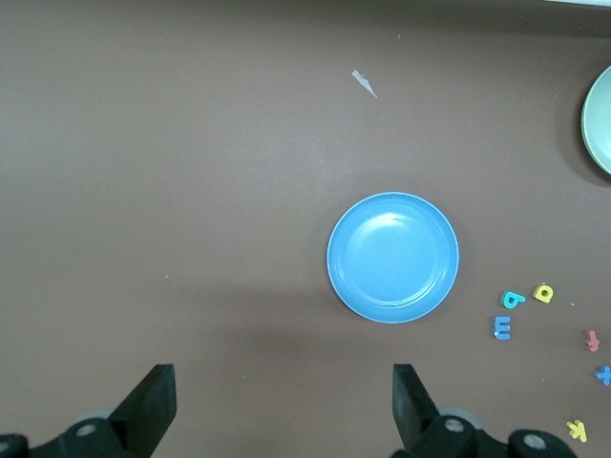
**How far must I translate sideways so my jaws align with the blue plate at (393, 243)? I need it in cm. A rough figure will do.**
14 to the right

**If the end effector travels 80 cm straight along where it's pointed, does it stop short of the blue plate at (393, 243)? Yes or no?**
No.

